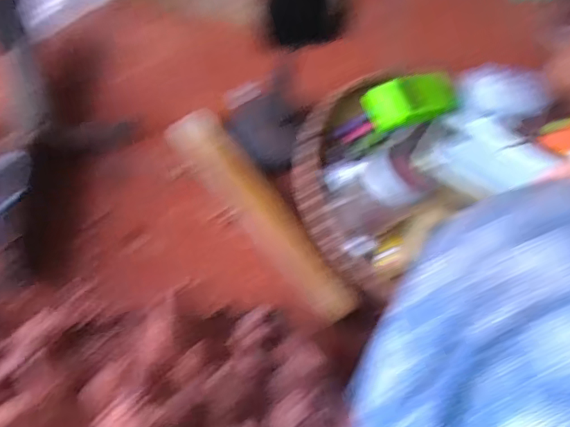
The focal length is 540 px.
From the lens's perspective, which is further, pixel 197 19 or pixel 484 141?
pixel 197 19

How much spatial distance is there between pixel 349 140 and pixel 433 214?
160mm

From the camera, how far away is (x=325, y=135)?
646mm

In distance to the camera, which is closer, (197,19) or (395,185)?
(395,185)

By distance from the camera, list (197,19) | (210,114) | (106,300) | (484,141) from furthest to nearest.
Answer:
1. (197,19)
2. (210,114)
3. (484,141)
4. (106,300)

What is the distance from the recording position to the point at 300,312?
0.538 metres

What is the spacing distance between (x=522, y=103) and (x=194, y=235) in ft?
1.417

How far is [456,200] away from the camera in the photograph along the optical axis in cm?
55.8

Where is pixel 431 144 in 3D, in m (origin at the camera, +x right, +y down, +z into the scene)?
(0.160, -0.076, 0.594)

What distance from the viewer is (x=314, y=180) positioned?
24.54 inches

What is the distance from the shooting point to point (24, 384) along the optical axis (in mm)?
344

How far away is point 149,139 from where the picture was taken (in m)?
0.641

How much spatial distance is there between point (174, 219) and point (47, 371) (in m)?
0.278

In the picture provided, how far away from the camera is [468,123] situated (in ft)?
2.024

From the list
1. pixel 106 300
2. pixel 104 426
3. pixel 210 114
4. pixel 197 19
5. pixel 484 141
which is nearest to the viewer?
pixel 104 426

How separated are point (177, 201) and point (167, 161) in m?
0.053

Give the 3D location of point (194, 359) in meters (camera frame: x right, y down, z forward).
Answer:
(-0.063, 0.102, 0.371)

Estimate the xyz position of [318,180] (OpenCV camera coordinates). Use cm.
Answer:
(3.9, -3.9, 62.4)

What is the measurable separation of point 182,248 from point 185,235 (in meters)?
0.017

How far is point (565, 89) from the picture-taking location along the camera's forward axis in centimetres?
75.6

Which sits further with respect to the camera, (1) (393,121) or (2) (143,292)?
(1) (393,121)

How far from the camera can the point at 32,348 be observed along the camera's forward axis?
0.365 m

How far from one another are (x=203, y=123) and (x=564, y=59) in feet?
1.634
